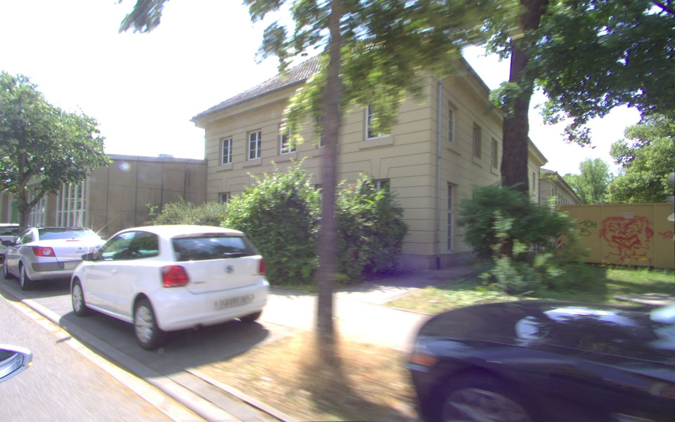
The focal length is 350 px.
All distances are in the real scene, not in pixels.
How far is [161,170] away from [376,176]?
12.6 metres

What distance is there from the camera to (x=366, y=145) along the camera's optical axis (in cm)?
1399

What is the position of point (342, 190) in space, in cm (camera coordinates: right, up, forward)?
(6, 28, 370)

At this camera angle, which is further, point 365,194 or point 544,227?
point 365,194

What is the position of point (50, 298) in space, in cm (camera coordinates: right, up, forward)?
(-584, -157, 702)

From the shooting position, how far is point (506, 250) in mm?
9582

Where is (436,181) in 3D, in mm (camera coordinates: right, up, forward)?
(3634, 1252, 12738)

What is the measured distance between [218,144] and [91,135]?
29.2 feet

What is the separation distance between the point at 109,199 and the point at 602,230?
22847mm

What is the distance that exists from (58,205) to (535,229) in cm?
2602

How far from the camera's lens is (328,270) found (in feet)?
28.2

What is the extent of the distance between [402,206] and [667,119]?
74.7ft

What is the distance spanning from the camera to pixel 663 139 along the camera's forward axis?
2245cm

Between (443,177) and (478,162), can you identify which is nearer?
(443,177)

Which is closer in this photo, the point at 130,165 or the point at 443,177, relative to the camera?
the point at 443,177

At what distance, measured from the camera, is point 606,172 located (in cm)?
7506

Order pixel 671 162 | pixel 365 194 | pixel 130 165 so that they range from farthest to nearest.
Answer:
pixel 671 162
pixel 130 165
pixel 365 194

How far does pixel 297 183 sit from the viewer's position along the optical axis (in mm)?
9234

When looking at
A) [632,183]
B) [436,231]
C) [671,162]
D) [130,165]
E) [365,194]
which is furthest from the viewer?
[632,183]

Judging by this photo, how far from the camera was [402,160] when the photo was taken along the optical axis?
42.7 ft

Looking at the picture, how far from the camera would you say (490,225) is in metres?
9.30

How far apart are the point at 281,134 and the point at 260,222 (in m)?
4.74

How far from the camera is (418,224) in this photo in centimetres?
1250
